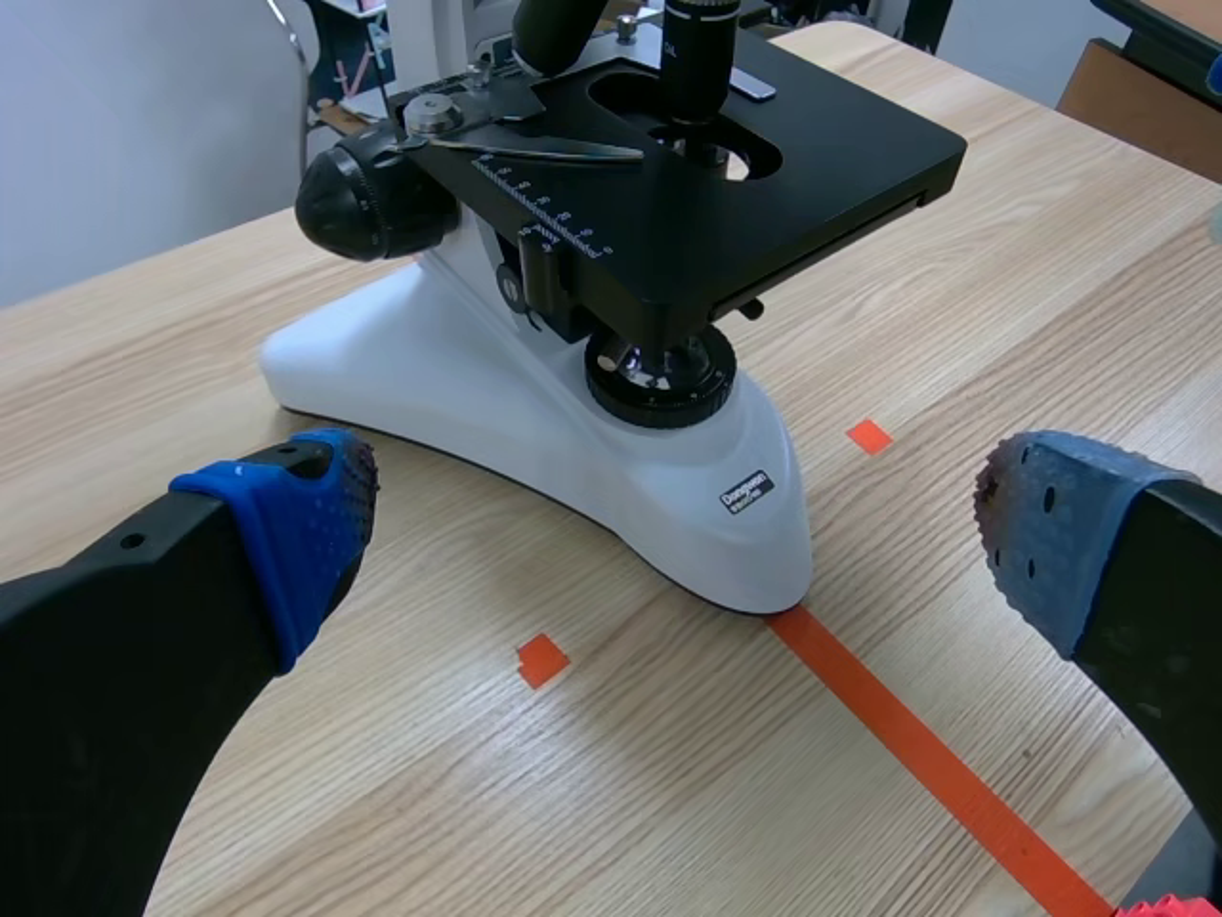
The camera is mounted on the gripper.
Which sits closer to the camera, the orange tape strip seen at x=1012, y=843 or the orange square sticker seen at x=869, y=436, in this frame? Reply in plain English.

Comparing the orange tape strip seen at x=1012, y=843 and the orange square sticker seen at x=869, y=436, the smaller distance from the camera belongs to the orange tape strip.

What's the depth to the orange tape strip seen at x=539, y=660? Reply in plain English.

Along the camera's viewing axis, the orange tape strip seen at x=539, y=660 is 12.8 inches out.

